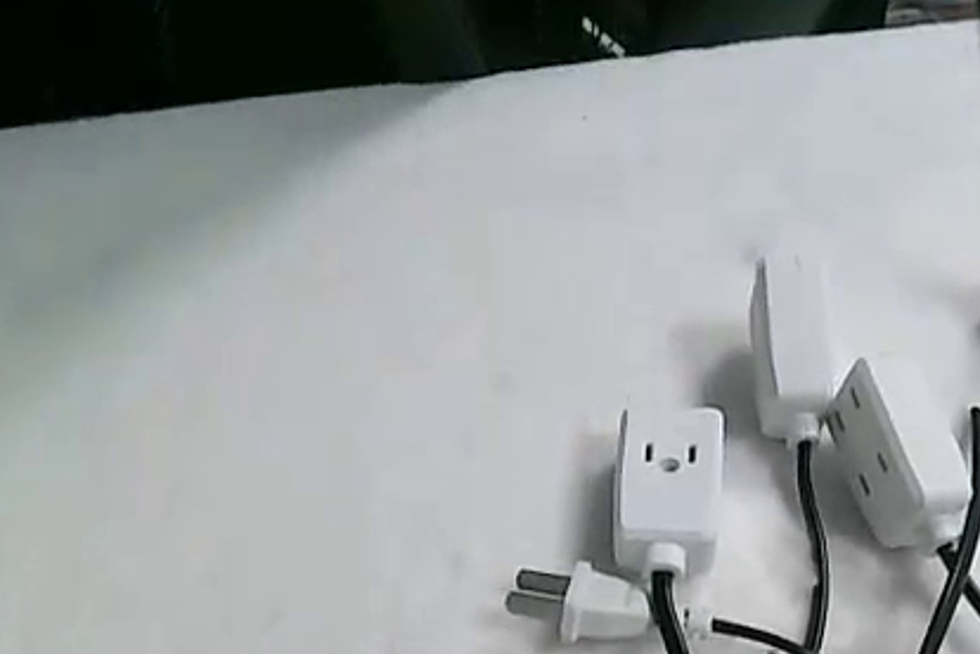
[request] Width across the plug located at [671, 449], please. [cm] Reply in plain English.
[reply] The real width of the plug located at [671, 449] is roughly 2.6 cm.
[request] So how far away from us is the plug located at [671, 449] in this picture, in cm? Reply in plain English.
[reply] The distance from the camera to the plug located at [671, 449] is 26.8 cm.
